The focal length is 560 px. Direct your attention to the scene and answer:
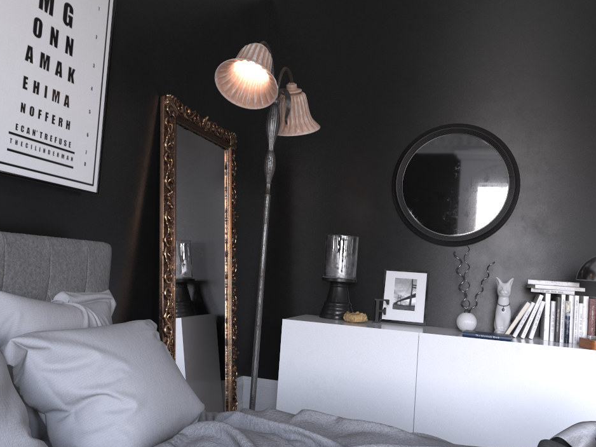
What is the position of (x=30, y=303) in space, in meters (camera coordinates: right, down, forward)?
(-0.92, 0.28, 1.94)

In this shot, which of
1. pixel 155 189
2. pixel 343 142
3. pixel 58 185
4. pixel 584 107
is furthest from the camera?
pixel 343 142

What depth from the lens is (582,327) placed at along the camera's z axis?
11.8 feet

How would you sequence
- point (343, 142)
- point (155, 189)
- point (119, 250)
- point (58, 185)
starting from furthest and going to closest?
point (343, 142), point (155, 189), point (119, 250), point (58, 185)

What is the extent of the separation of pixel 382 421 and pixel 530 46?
2.89 metres

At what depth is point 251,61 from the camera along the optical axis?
264 cm

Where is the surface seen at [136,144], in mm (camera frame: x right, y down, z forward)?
(-874, -427, 3066)

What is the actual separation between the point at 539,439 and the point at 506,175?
1.81m

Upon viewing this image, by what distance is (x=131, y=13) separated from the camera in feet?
9.76

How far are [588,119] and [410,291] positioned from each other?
1.75 meters

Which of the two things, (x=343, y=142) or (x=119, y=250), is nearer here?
(x=119, y=250)

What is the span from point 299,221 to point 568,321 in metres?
2.09

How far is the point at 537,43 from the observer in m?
4.17

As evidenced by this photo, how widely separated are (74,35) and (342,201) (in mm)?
2491

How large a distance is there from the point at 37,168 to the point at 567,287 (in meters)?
3.17

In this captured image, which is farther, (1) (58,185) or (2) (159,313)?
(2) (159,313)

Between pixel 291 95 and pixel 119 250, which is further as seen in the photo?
pixel 291 95

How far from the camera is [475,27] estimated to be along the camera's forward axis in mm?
4317

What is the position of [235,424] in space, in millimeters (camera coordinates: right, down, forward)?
(-222, 714, 1983)

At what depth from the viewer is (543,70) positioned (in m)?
4.14

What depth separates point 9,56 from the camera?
2.16m

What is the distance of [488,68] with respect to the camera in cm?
426

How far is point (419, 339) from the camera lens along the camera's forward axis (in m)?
3.58
